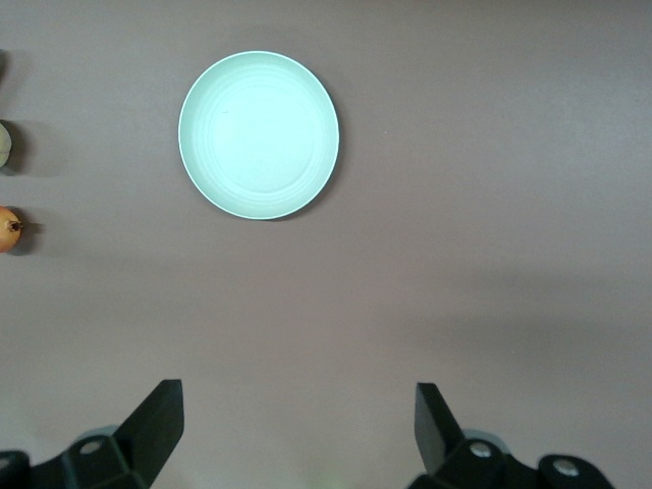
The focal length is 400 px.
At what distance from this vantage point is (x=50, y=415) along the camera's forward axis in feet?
2.25

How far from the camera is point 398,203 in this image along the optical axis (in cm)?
57.0

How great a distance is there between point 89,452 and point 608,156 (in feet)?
2.12

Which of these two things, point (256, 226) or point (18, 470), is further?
point (256, 226)

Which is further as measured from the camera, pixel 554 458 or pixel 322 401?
pixel 322 401

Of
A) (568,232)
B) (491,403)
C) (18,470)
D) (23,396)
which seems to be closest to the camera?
(18,470)

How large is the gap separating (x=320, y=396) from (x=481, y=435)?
0.26 metres

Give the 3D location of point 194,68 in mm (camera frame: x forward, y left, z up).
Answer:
(561, 193, 254)

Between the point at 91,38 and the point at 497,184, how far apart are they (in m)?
0.62

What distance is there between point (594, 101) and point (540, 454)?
53.6 centimetres

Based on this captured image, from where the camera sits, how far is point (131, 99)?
0.58m

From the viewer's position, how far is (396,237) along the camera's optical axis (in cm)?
57.9

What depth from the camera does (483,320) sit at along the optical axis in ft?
1.94

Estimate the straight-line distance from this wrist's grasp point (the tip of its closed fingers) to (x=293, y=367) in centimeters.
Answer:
48.8

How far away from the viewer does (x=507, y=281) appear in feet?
1.89

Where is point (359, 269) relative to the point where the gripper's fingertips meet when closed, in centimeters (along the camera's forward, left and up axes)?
(42.9, -5.6, 2.5)

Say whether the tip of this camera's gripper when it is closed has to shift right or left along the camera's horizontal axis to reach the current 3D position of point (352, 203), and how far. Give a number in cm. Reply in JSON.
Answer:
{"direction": "right", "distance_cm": 4.6}

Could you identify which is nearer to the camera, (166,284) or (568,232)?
(568,232)

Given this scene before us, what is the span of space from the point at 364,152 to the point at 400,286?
0.20 meters

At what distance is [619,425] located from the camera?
602mm

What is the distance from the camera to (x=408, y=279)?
589mm

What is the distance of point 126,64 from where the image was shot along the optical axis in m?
0.57

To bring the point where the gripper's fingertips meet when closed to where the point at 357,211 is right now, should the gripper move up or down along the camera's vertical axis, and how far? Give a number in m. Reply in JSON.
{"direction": "up", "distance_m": 0.110}

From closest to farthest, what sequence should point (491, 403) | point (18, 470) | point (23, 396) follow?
point (18, 470) < point (491, 403) < point (23, 396)

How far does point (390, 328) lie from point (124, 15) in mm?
598

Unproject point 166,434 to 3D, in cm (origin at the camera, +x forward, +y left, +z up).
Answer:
(13.4, 5.6, -6.5)

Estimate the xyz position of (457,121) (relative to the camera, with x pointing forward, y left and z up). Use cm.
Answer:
(54.3, -17.9, 17.2)
